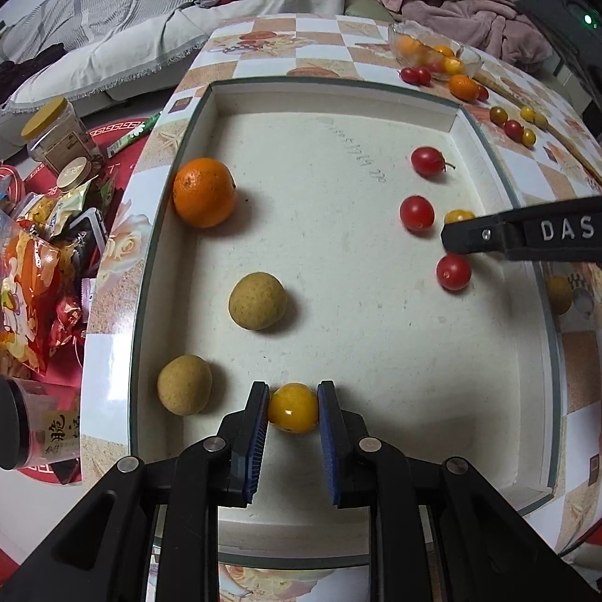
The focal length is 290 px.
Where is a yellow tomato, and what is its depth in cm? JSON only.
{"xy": [292, 408], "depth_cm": 10.8}
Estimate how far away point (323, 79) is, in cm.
16.1
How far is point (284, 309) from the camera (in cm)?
13.2
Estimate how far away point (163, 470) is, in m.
0.068
